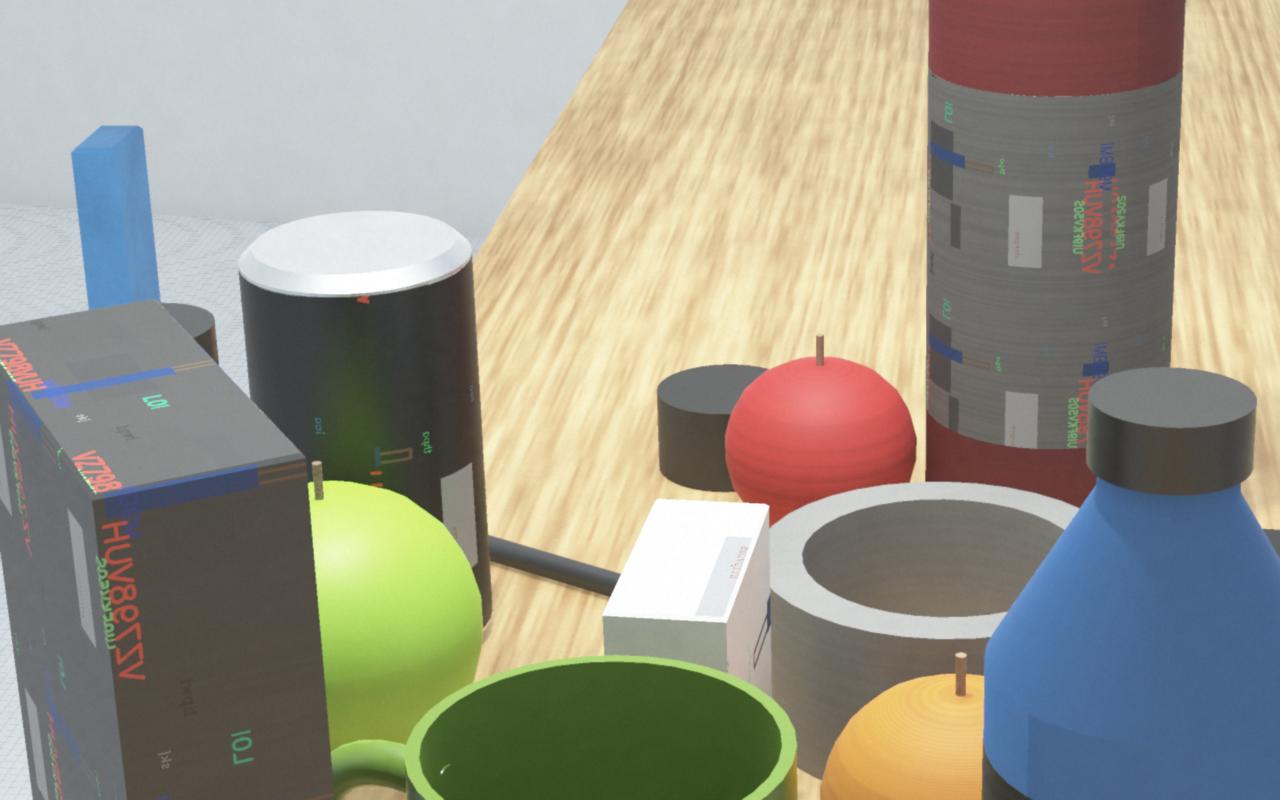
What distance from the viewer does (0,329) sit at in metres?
0.511

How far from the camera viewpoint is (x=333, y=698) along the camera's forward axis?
686 mm

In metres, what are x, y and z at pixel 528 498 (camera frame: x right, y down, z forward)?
(-0.037, 0.033, 0.896)

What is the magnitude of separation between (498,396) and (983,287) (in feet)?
0.776

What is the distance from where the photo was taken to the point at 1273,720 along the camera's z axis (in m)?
0.480

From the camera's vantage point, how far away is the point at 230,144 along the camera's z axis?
3491 millimetres

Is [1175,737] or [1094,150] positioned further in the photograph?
[1094,150]

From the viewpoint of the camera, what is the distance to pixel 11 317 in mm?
3199

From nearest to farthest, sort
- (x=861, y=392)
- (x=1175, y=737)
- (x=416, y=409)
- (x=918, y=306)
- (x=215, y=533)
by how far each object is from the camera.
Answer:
(x=215, y=533), (x=1175, y=737), (x=416, y=409), (x=861, y=392), (x=918, y=306)

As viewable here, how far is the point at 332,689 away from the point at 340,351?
103mm

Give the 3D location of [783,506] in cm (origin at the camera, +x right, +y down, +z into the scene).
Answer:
(4.4, 3.3, 83.5)

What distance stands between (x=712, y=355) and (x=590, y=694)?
17.02 inches

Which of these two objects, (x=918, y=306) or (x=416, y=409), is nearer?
(x=416, y=409)

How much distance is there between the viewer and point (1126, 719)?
47.9 centimetres

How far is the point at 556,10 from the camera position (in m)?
3.279

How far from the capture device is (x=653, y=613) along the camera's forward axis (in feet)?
2.047

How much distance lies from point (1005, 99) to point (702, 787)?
0.890 ft

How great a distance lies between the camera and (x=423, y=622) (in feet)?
2.278

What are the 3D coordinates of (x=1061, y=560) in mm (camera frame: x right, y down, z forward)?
(78, 30, 496)

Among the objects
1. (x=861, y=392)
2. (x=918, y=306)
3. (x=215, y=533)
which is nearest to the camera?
(x=215, y=533)

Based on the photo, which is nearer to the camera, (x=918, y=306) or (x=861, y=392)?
(x=861, y=392)

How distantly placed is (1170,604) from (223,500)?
16.8 cm

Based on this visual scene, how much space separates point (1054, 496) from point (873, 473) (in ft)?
0.182
